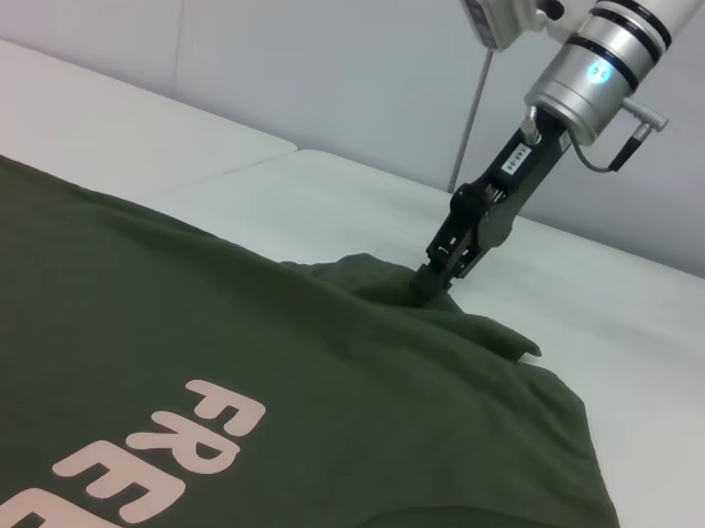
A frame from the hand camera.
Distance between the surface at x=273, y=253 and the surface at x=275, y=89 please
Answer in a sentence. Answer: The 3D distance between the surface at x=273, y=253 and the surface at x=275, y=89 comes to 0.36 meters.
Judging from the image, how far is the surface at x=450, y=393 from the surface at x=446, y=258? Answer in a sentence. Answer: Taking depth into account, the surface at x=450, y=393 and the surface at x=446, y=258 are 0.12 meters apart.
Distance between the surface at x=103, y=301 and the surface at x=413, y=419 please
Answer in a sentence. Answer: The direct distance between the surface at x=103, y=301 and the surface at x=413, y=419 works out to 0.20 meters.
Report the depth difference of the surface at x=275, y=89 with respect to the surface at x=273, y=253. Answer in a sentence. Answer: Relative to the camera, the surface at x=275, y=89 is deeper than the surface at x=273, y=253 by 0.31 meters.
